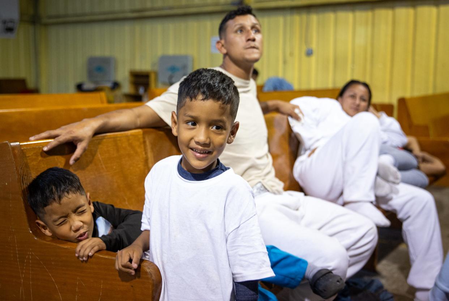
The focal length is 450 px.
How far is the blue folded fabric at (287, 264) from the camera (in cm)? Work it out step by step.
Edge pixels: (267, 253), (307, 265)
True size parallel to the image plane: about 15.7 cm
Size in the image = sqrt((307 - 267)^2 + (265 - 253)^2) = 42 px
Depth = focal length * true size / size in the image = 450 * 15.7 / 42 = 168.2 cm
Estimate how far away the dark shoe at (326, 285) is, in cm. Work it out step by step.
Edge pixels: (312, 275), (340, 291)
True size parallel to the image plane: about 11.8 cm
Size in the image = sqrt((340 - 312)^2 + (291 - 275)^2) = 32 px
Depth = focal length * true size / size in the image = 450 * 11.8 / 32 = 165.9 cm
